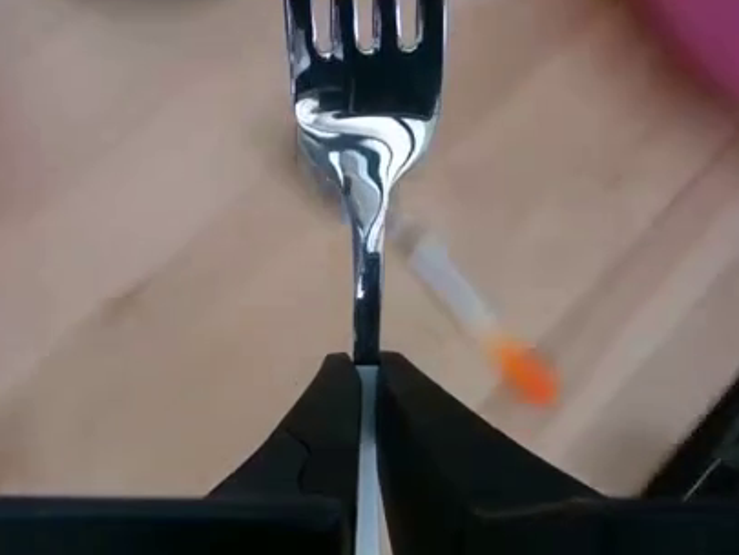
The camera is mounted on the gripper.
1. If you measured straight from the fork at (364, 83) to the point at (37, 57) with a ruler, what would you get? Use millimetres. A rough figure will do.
184 mm
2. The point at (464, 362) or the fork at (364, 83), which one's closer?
The fork at (364, 83)
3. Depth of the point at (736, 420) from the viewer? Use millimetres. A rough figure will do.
309 mm
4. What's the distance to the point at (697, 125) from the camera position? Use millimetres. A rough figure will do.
319 mm
